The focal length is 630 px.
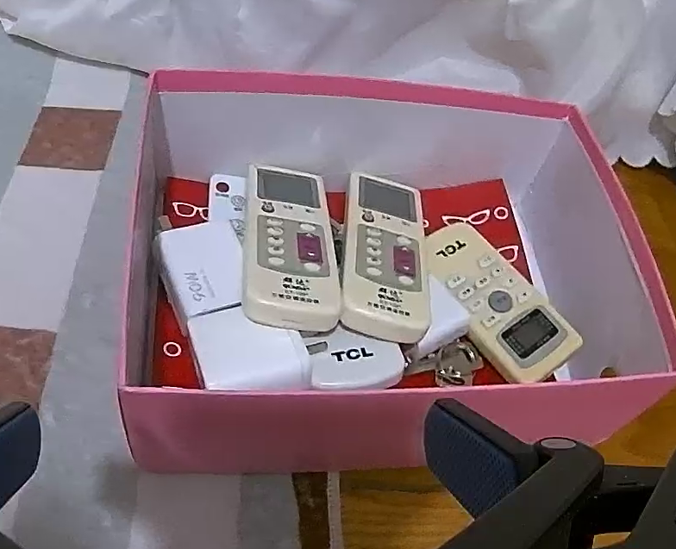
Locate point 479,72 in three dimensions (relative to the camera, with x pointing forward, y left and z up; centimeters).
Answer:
(49.8, -11.9, 16.2)

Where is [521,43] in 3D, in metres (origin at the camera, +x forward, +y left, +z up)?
(0.461, -0.146, 0.175)

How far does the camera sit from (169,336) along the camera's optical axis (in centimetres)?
34.8

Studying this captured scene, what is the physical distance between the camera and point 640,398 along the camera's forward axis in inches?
12.38

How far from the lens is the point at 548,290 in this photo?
434 mm

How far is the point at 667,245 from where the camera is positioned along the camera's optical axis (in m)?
0.523

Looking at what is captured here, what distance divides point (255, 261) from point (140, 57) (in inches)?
9.53

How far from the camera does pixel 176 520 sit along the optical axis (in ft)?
1.045

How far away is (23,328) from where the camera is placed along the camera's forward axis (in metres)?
0.362

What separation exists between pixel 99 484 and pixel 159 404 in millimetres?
107

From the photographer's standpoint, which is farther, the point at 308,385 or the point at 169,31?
the point at 169,31

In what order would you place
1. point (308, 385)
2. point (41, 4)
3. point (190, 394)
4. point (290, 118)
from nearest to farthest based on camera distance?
point (190, 394) < point (308, 385) < point (290, 118) < point (41, 4)

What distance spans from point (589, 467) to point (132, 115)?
46.8 centimetres

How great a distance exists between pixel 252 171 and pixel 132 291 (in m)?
0.162

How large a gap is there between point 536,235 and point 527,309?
0.271ft

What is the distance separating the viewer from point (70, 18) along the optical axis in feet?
1.483

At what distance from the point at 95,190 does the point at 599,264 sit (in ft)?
1.142

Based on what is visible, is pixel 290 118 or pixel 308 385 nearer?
pixel 308 385

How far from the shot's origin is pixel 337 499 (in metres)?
0.345

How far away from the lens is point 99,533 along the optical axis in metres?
0.305

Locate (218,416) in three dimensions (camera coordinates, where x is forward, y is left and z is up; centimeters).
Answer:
(26.6, 5.0, -6.1)

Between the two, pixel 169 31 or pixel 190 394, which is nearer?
pixel 190 394

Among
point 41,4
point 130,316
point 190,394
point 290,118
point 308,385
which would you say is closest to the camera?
point 190,394
